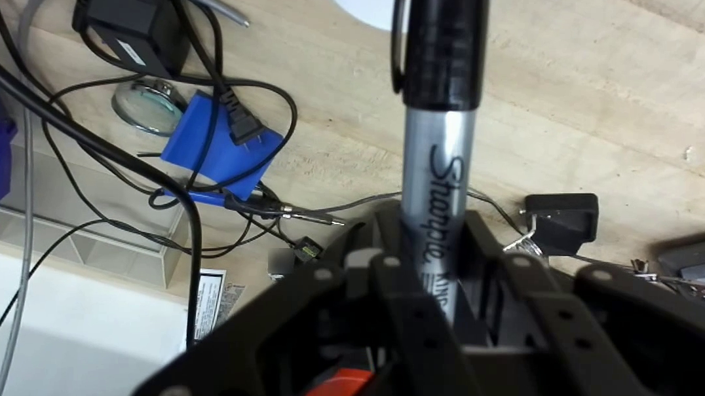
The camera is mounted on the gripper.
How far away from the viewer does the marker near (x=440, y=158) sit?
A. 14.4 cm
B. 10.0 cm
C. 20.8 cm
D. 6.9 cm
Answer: A
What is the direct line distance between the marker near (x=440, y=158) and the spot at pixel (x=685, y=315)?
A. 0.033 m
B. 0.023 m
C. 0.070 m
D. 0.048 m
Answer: C
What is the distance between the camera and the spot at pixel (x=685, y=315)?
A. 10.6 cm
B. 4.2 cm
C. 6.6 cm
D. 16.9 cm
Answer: A
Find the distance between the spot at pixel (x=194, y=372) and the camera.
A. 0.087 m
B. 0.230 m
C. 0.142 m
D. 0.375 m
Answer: A
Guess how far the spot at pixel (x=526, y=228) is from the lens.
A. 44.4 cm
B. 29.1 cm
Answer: A
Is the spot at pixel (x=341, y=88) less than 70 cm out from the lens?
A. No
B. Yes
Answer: B
